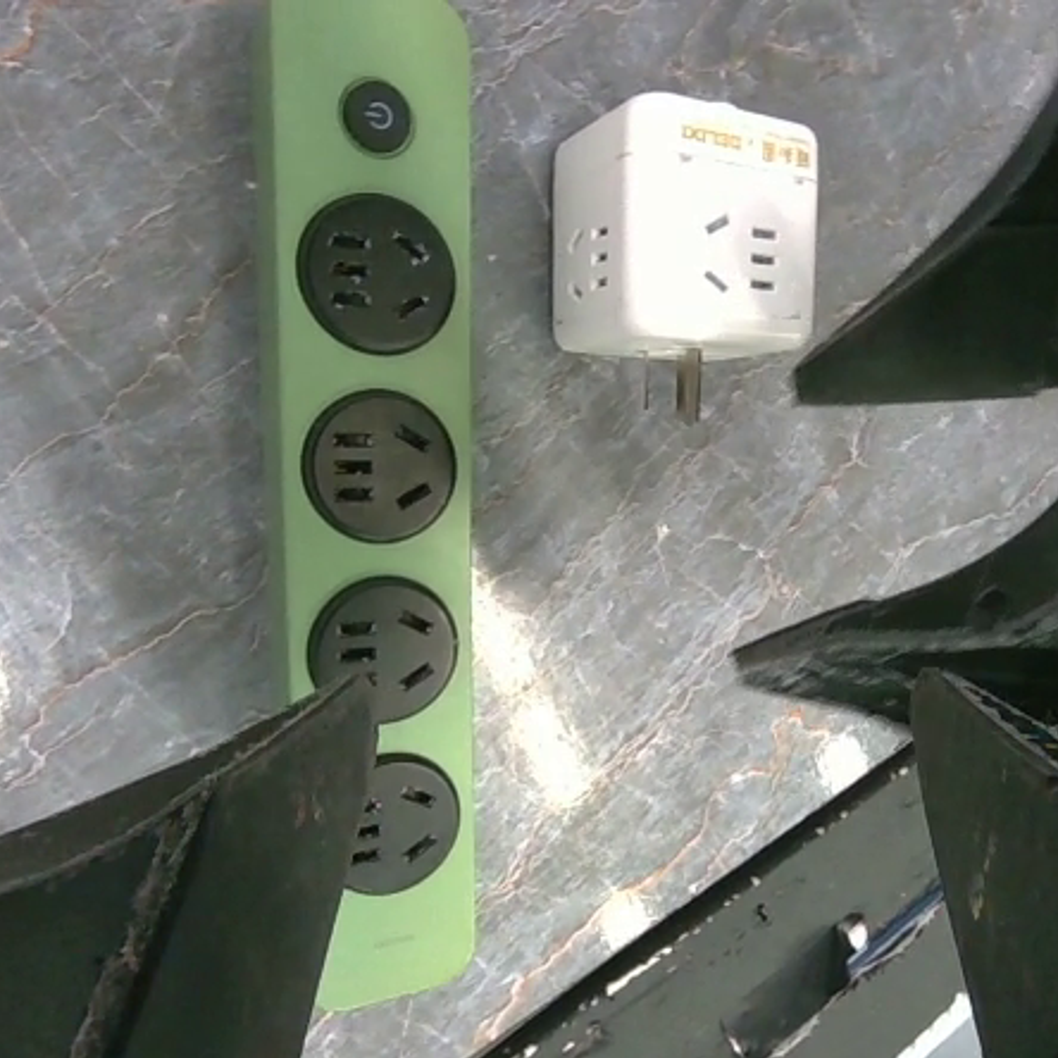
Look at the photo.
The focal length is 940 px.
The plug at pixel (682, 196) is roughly seventy millimetres across.
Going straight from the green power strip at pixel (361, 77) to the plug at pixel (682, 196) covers seventy-eight millimetres.
